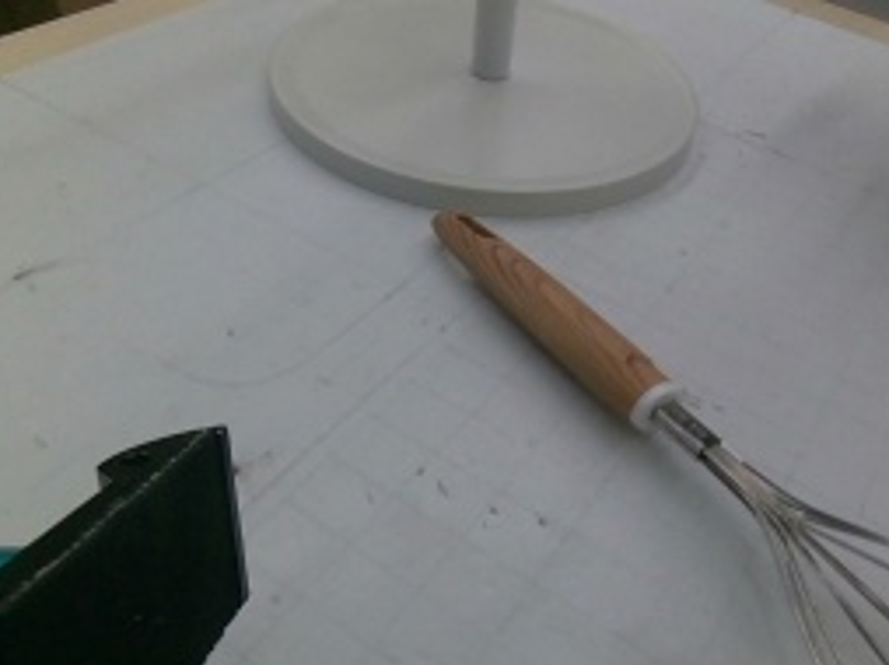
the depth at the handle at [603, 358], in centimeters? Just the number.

23.8

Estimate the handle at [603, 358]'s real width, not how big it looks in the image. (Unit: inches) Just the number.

0.7

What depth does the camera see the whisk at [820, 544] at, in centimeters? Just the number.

22.4

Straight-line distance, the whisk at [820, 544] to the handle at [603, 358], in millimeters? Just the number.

85

